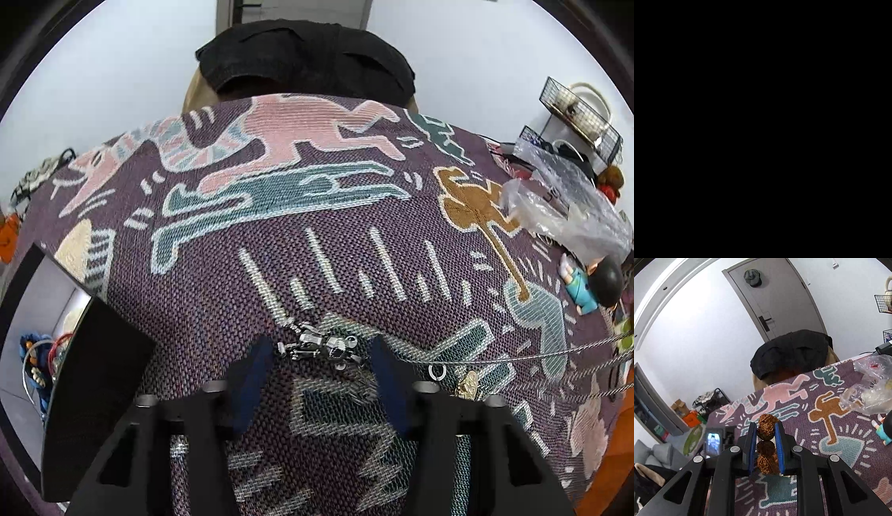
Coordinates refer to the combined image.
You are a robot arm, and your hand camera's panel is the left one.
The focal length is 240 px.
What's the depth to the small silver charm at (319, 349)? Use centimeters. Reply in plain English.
In camera coordinates, the small silver charm at (319, 349) has a depth of 12.6 centimeters.
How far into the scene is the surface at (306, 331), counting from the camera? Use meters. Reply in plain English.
The estimated depth of the surface at (306, 331) from the camera is 0.134 meters.
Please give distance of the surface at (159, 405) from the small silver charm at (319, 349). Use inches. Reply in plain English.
The real-world distance between the surface at (159, 405) and the small silver charm at (319, 349) is approximately 3.3 inches.
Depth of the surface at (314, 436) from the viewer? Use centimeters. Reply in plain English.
The surface at (314, 436) sits 10.4 centimeters from the camera.
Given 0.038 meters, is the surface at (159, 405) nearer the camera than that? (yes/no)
No
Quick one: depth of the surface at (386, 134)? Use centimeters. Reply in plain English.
The depth of the surface at (386, 134) is 28.1 centimeters.
